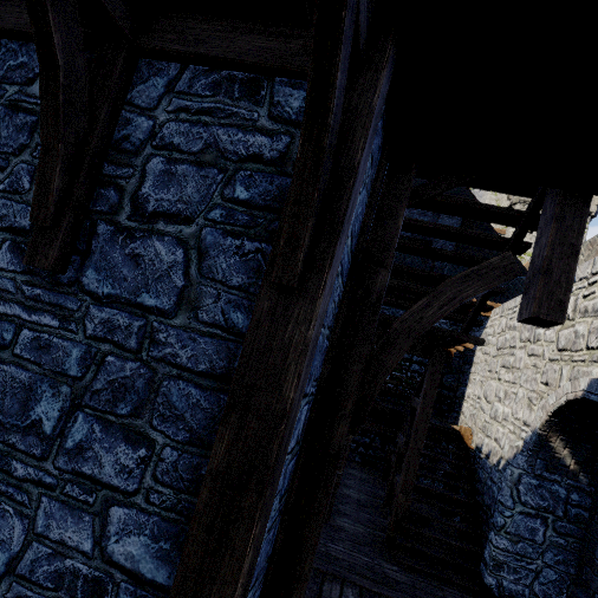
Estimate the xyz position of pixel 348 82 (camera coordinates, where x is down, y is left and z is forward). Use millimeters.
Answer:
(-1176, -273, 2122)

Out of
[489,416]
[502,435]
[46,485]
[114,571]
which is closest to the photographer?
[114,571]

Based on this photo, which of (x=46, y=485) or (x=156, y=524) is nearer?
(x=156, y=524)

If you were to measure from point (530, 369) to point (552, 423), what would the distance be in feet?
5.25

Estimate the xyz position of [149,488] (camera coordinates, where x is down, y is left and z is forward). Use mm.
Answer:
(1048, 818, 2059)

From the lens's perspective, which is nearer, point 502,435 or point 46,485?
point 46,485

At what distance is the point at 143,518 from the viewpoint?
204cm

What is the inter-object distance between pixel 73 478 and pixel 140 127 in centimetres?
216

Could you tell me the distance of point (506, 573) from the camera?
5.97 m

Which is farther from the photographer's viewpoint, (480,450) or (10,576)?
(480,450)

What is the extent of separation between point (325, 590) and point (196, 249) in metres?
5.25

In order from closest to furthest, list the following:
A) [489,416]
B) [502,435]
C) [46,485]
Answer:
1. [46,485]
2. [502,435]
3. [489,416]

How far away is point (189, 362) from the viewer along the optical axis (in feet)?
7.05

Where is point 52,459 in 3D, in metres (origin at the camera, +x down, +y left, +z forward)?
(0.94, 1.43, 2.20)

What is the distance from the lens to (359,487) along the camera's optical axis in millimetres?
10081

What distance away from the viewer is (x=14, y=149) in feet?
8.77

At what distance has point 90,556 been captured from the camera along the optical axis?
2055 millimetres

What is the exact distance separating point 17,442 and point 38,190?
1.48 metres

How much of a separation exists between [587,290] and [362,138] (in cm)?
592

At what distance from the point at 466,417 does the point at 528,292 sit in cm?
915

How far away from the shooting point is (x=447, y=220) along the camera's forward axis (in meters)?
17.8

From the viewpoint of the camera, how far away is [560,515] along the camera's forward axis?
5.98 m

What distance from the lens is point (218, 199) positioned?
2303 millimetres
